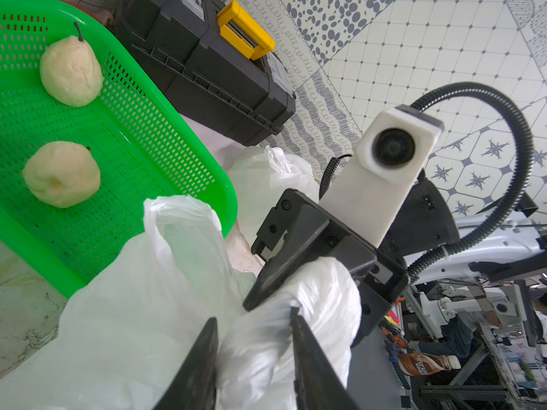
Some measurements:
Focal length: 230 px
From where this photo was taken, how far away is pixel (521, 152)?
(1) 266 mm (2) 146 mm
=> 2
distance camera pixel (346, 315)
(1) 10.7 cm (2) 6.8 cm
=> 1
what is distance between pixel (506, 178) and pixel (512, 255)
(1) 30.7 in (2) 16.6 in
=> 2
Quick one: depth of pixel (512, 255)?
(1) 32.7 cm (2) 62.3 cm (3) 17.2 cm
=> 1
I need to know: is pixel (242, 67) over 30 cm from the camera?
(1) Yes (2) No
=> 1
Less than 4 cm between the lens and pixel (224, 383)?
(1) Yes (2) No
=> 2
